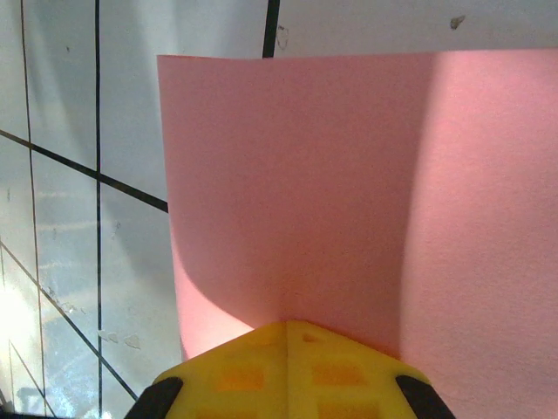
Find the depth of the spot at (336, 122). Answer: 7.2 cm.
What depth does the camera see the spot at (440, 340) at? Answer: 6.9 cm.
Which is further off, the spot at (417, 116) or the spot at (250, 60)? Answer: The spot at (250, 60).
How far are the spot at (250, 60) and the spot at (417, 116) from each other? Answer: 4.4 cm.
